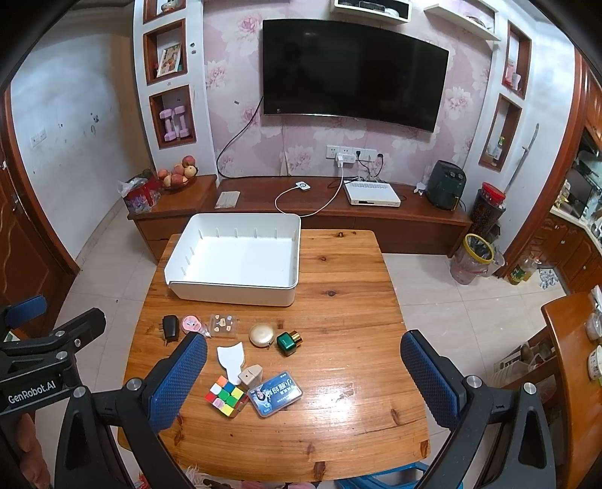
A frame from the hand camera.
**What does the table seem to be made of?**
It seems to be made of wood.

**From where the camera stands, is the point located at <279, 393> or the point at <392, 142> closer?**
point located at <279, 393>

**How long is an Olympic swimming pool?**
50 metres

**Quick one: depth of the bin located at <233, 295> (inches)? Just the number.**
18.6

**How far does the point at <427, 363> lie from the point of view of this shot (inches)? Just the number.**
3.2

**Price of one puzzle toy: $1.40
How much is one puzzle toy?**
One puzzle toy costs $1.40.

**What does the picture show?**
A robot's two grippers reach toward a table holding a white tray and several small objects, in a living room with a wall-mounted TV.

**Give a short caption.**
Robot grippers over a cluttered living room table

**Between the point at <356, 455> and the point at <409, 84>, how much farther out is the latter (inches)? Just the number.**
23.8

